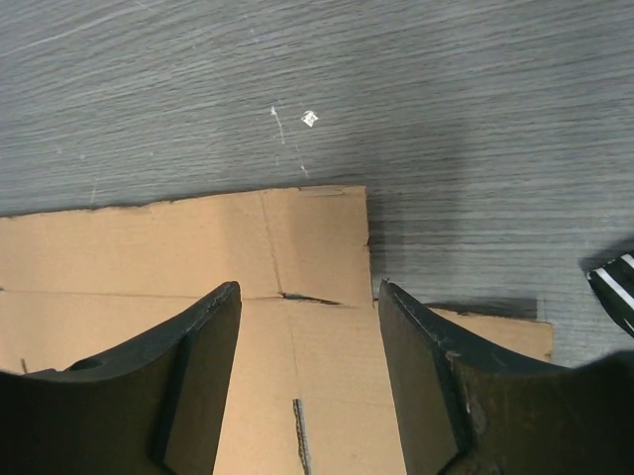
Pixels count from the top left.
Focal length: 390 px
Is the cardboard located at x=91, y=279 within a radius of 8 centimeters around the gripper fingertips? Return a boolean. false
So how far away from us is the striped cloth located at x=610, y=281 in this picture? 14.4 centimeters or so.
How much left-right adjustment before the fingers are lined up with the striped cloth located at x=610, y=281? It comes to 11.4 centimeters right.
